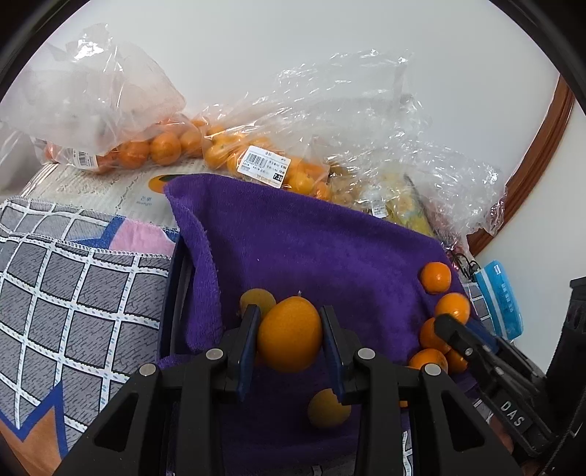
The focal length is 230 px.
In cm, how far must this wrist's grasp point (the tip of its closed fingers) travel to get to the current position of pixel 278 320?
3.1

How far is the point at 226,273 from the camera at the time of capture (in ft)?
0.534

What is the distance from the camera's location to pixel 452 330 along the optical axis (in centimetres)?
12.4

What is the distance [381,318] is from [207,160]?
259 millimetres

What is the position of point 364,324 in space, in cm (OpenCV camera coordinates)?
(6.6, 6.1, 18.1)

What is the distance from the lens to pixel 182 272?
0.124 meters

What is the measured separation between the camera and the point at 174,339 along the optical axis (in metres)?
0.099

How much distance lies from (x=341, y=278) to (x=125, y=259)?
18.6 centimetres

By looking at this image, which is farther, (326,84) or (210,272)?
(326,84)

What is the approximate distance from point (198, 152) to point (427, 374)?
30.2 centimetres

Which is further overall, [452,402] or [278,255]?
[278,255]

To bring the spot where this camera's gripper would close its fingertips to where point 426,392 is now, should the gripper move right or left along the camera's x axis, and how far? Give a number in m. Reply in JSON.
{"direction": "right", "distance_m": 0.045}

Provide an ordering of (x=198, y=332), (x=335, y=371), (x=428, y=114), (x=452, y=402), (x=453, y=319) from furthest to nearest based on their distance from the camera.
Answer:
(x=428, y=114) > (x=453, y=319) > (x=198, y=332) > (x=335, y=371) > (x=452, y=402)

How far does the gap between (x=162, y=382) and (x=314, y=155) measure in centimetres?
28.0

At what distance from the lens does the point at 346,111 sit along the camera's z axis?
244 millimetres

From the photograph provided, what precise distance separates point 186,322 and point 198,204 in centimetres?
8.7

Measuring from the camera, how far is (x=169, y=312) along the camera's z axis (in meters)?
0.103

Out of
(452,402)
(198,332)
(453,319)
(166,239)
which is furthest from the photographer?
(166,239)

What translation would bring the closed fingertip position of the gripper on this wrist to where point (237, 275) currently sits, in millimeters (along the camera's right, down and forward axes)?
(-39, -19, 36)

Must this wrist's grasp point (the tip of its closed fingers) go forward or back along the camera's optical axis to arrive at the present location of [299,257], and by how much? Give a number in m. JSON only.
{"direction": "forward", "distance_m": 0.072}

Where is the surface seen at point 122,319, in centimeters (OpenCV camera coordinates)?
(-10.5, 4.1, 11.0)

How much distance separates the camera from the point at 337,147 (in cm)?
26.8

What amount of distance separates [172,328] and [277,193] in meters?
0.145

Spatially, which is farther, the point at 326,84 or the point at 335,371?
the point at 326,84

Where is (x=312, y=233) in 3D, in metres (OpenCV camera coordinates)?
(0.023, -0.020, 0.222)

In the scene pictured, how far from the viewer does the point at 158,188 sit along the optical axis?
19.5cm

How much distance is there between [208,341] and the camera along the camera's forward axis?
0.104m
